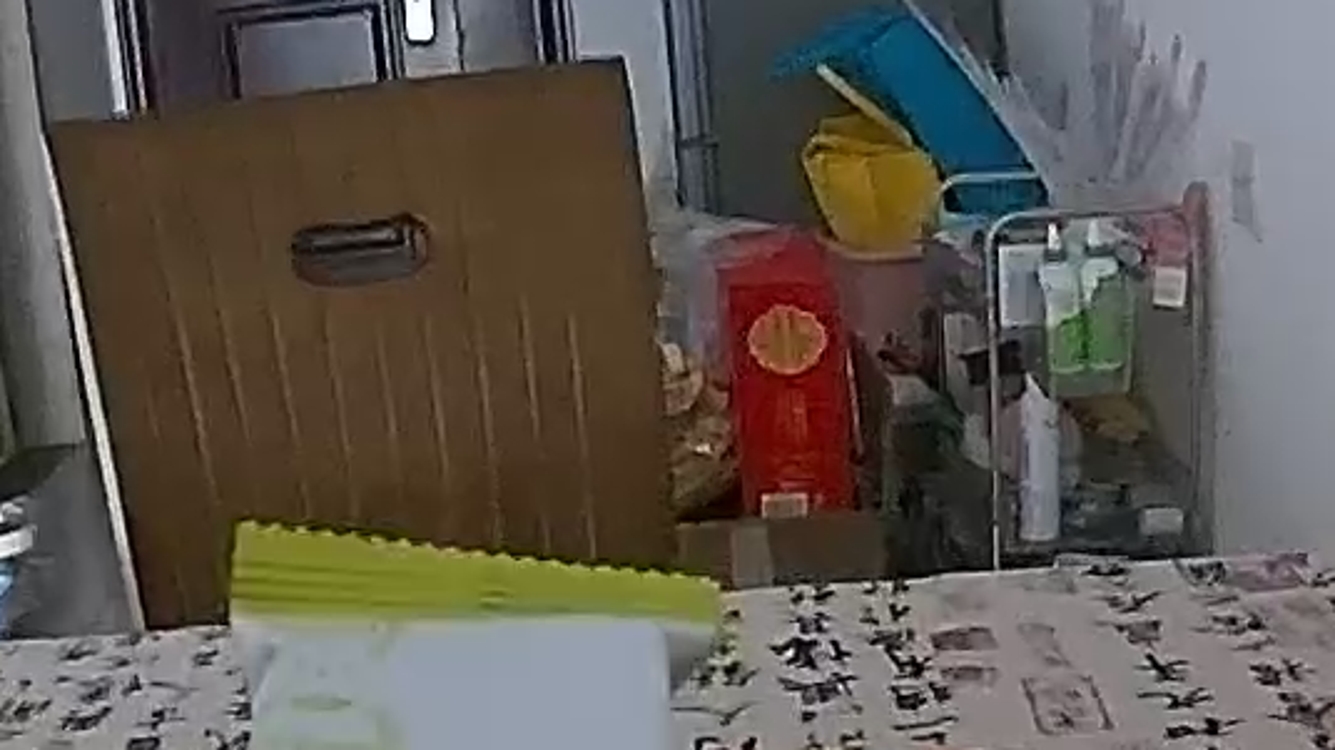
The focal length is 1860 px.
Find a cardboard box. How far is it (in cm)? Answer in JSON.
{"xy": [359, 310], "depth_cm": 120.0}
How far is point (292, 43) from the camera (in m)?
4.675
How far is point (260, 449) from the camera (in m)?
1.195
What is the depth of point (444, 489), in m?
1.221
